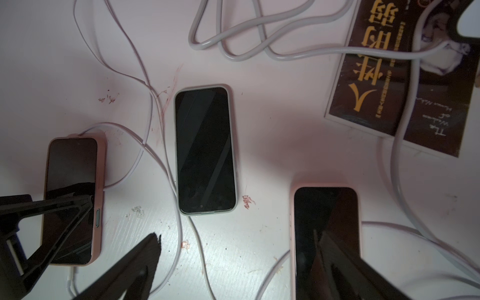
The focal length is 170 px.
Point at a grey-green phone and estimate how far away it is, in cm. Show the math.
Pixel: (205, 150)
Edge pixels: (200, 88), (209, 213)
Apparent size = sqrt((209 - 200)^2 + (213 - 88)^2) = 125 px
Actual size ≈ 15.0 cm
Depth = focal length * actual size / apparent size = 170 * 15.0 / 125 = 20.4 cm
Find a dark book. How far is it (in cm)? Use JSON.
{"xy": [405, 78], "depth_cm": 20.1}
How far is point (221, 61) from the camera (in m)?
0.234
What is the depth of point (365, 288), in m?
0.061
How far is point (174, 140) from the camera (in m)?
0.226
